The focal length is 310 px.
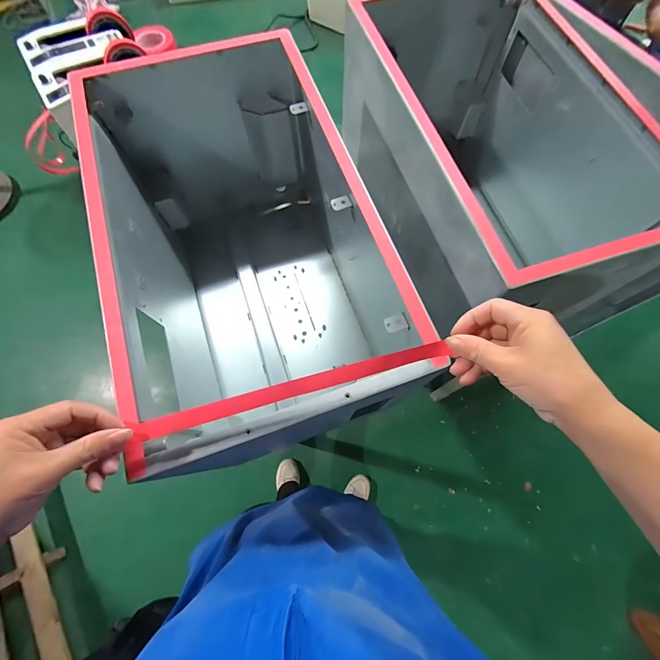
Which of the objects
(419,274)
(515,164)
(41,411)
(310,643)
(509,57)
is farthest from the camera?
(515,164)

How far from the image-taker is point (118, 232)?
404 mm

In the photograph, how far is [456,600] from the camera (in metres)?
1.06

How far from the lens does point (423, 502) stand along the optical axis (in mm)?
1173

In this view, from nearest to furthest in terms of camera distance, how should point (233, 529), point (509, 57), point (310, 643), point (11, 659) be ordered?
point (310, 643), point (233, 529), point (509, 57), point (11, 659)

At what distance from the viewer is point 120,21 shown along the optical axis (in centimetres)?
79.9

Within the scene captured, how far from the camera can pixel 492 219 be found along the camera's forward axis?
2.591 feet

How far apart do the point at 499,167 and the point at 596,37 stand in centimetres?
25.3

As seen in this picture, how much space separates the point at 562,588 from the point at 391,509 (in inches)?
23.44

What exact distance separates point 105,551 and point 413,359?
149.4 centimetres

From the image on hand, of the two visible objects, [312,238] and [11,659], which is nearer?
[312,238]

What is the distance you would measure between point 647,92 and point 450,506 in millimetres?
1245

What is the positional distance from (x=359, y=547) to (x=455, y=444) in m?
1.01

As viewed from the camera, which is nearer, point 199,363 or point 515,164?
point 199,363

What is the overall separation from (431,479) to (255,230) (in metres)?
1.09

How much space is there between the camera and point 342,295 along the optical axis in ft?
2.18

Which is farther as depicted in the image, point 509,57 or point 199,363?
point 509,57

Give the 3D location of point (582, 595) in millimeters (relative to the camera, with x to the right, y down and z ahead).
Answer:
(818, 863, 944)

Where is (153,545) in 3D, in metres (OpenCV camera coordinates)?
(-0.689, 0.852, 1.219)

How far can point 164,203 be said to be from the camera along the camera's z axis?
59.7 centimetres

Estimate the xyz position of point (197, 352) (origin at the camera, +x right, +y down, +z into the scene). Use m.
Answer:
(-0.225, 0.041, 0.547)

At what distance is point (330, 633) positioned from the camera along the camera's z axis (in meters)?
0.20

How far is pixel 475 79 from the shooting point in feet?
2.27
